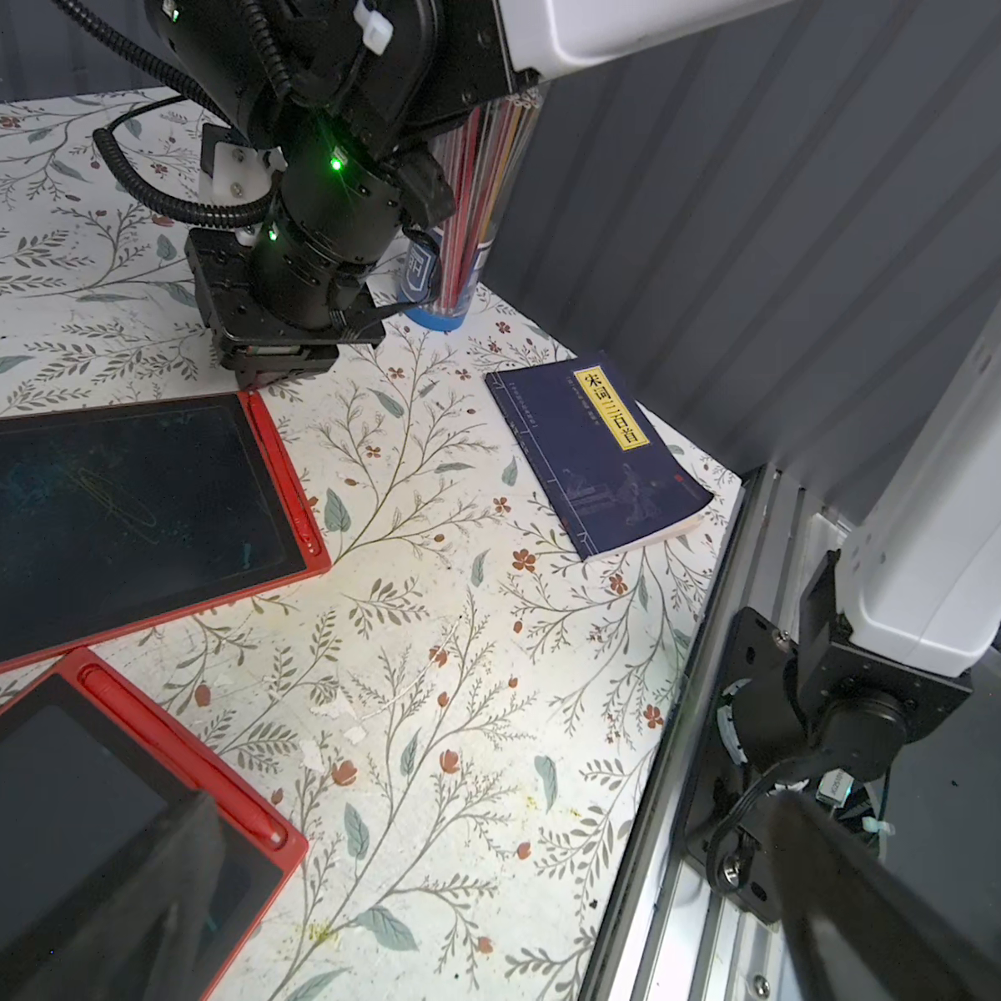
**Of the stylus at column 118, row 700 and the blue book, which lies nearer to the camera?**
the stylus

**The stylus at column 118, row 700 from the blue book at column 625, row 498, distance?**
35.9 cm

**how long the blue book in real life**
18.5 cm

